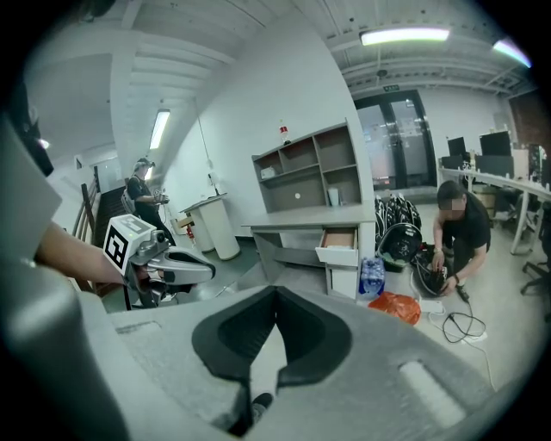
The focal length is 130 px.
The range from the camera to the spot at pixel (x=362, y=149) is 78.9 centimetres.
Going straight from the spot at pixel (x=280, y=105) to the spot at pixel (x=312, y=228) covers 114.4 centimetres.
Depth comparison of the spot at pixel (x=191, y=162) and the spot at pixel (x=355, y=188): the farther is the spot at pixel (x=191, y=162).
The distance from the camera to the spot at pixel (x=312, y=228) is 78.6 centimetres.
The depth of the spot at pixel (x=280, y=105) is 97.3 centimetres.
